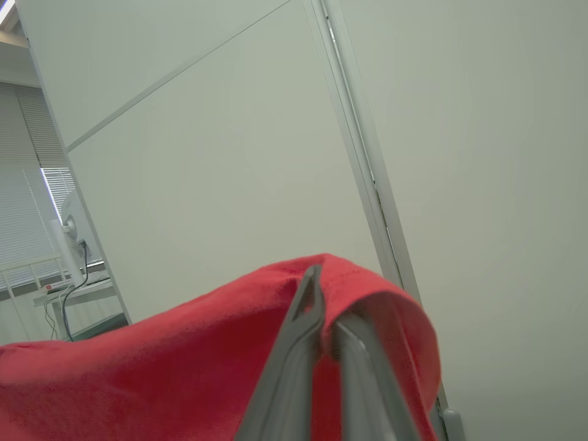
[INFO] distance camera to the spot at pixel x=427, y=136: 61cm
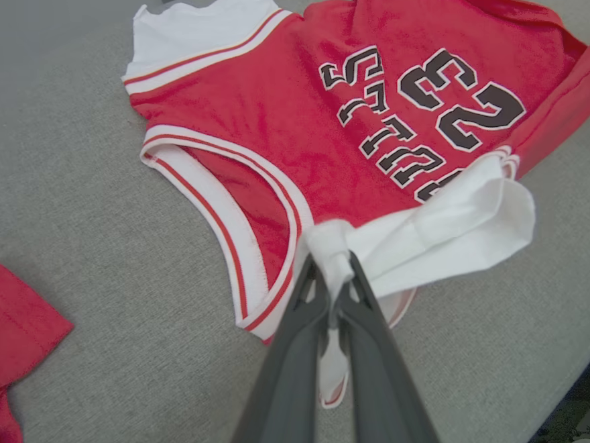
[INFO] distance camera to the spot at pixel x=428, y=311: 20cm
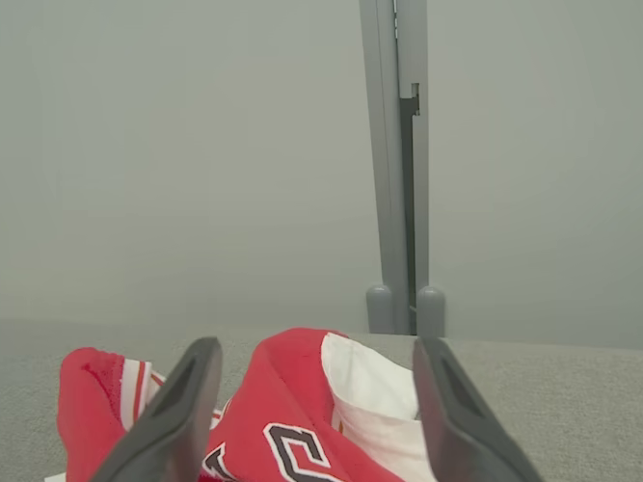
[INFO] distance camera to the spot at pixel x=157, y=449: 7cm
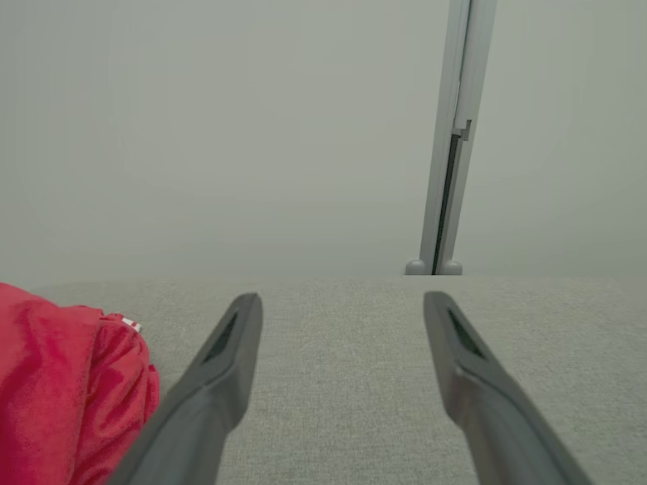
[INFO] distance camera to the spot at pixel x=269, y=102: 68cm
